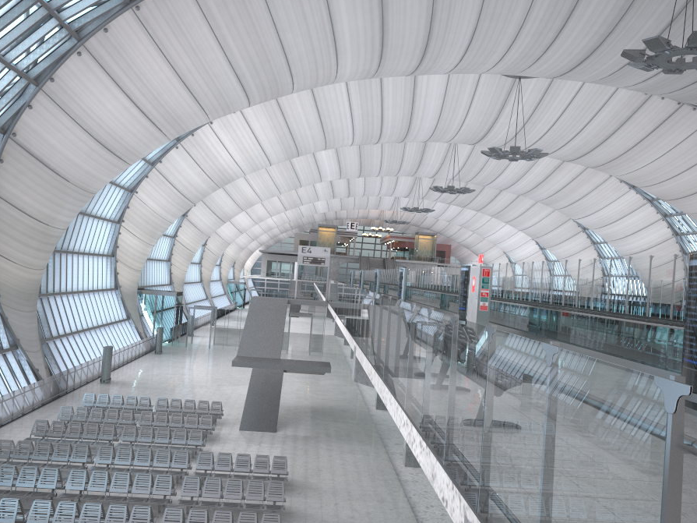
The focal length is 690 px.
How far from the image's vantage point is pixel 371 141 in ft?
166

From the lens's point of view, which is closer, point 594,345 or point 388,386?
point 388,386

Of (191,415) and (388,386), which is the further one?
(191,415)

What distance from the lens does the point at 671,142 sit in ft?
151

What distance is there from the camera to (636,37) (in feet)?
96.0

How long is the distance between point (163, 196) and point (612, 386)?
151 ft

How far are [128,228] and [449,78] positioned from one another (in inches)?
909

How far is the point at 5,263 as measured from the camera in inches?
1128

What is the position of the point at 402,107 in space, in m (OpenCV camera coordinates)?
(3.52, -10.06, 45.29)

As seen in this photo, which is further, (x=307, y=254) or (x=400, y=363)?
(x=307, y=254)

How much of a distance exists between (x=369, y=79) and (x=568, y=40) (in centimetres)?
1521

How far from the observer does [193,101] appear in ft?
96.2

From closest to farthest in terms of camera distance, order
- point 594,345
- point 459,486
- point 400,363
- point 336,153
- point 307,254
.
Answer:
1. point 459,486
2. point 400,363
3. point 594,345
4. point 307,254
5. point 336,153

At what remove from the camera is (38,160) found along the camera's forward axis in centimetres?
2731

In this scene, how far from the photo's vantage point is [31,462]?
19.5 meters

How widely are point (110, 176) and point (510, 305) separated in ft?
65.9

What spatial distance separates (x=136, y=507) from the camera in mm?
15159

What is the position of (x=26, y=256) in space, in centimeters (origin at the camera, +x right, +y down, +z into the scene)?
(-1376, -20, 2951)

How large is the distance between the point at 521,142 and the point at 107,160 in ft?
102

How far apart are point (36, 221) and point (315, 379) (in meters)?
18.7

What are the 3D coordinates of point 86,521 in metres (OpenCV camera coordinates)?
(-5.86, 5.82, 15.43)

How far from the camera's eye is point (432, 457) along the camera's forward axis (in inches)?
209

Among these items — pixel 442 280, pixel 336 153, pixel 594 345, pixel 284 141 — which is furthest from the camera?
pixel 336 153
